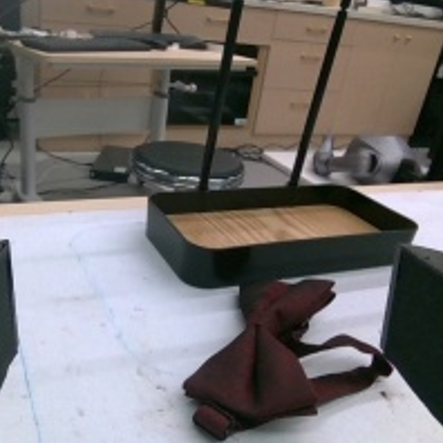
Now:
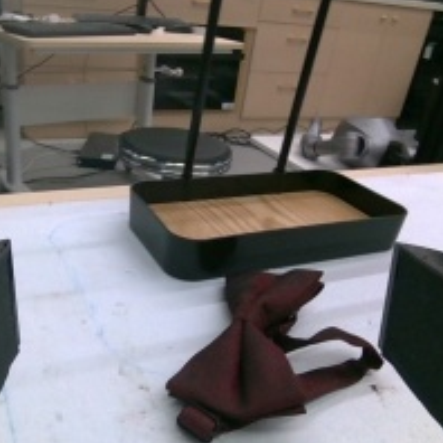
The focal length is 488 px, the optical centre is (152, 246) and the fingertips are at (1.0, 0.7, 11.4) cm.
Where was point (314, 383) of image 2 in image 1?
[325, 387]
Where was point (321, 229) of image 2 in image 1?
[332, 241]
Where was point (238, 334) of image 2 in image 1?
[252, 339]
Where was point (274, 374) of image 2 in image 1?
[286, 377]
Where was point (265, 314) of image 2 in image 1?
[278, 320]
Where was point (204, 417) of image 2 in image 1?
[219, 415]
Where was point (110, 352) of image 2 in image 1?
[129, 353]
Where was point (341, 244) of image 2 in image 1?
[352, 257]
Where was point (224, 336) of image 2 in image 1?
[239, 340]
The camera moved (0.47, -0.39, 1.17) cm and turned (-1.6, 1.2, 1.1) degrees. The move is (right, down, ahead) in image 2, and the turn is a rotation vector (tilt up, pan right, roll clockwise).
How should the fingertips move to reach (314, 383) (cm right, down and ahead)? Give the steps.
Match in image 1: (325, 387)
Lens distortion: small
With the camera's turn undone = (325, 387) rotated by (1.6, -1.2, -1.1) degrees = (315, 368)
Shift in y = 368 − 383 = -15 px
Pixels from centre = 368 − 246 = 122 px
Depth = (focal length × move down − pixels from centre × move ahead) / shift = (488 × (-0.39) − 122 × 1.17) / (-15) = (-190.32 − 142.74) / (-15) = -333.06 / (-15) = 22.2 cm
Right of the camera = (x − centre x) × depth / focal length = (314 − 152) × 22.2 / 488 = 7.4 cm
Down from the camera = (y − centre y) × depth / focal length = (383 − 246) × 22.2 / 488 = 6.2 cm
From the fingertips = (right, down, depth) − fingertips = (7.4, 6.2, 22.2) − (1.0, 0.7, 11.4) = (6.4, 5.5, 10.8) cm
Would the fingertips close on that exact spot? no
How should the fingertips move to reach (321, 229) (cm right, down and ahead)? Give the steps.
Match in image 1: (332, 241)
Lens distortion: small
With the camera's turn undone = (332, 241) rotated by (1.6, -1.2, -1.1) degrees = (320, 224)
Shift in y = 224 − 229 = -5 px, too small to triangulate
Estimated depth ≈ 33.1 cm
Right of the camera = (x − centre x) × depth / focal length = (321 − 152) × 33.1 / 488 = 11.5 cm
Down from the camera = (y − centre y) × depth / focal length = (229 − 246) × 33.1 / 488 = -1.2 cm
From the fingertips = (right, down, depth) − fingertips = (11.5, -1.2, 33.1) − (1.0, 0.7, 11.4) = (10.5, -1.9, 21.7) cm
Would the fingertips close on that exact spot? no
